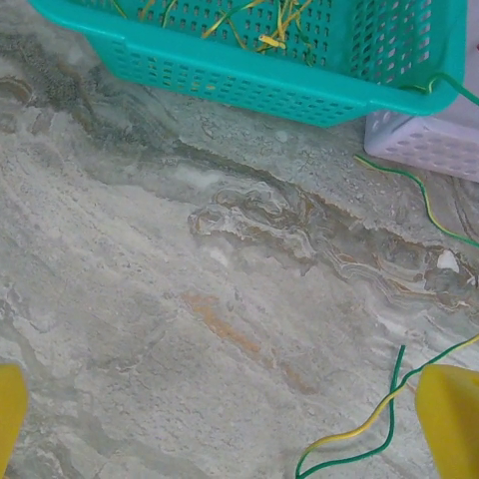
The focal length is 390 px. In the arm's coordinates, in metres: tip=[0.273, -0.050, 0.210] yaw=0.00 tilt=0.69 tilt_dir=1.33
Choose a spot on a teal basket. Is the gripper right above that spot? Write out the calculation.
Teal basket: at (359, 40)
Spot straight below the gripper: (167, 346)
Gap right in the image ~ 0.152 m
Gap up in the image ~ 0.248 m
Image right, in the arm's axes = (cos(yaw), sin(yaw)) = (cos(0.00), sin(0.00)) = (1.000, 0.000)
Image up, in the arm's axes = (-sin(yaw), cos(yaw)) = (0.000, 1.000)
Move = gap right * image right + gap up * image up = 0.152 * (1.000, 0.000) + 0.248 * (0.000, 1.000) = (0.152, 0.248) m
Goal = tip + move = (0.273, -0.050) + (0.152, 0.248) = (0.425, 0.198) m
Length of the move = sqrt(0.152**2 + 0.248**2) = 0.291 m
Lined up (within 0.02 m)? 0.291 >= 0.02, so no
